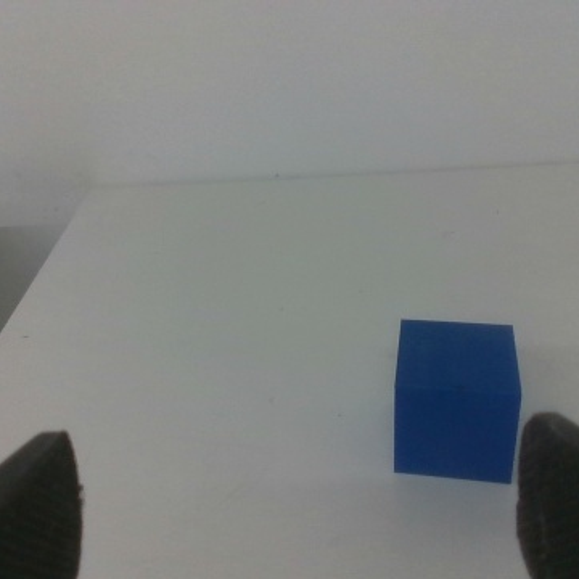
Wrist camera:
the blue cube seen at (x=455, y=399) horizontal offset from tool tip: right: 6.9 centimetres
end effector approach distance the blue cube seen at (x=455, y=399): 16.5 centimetres
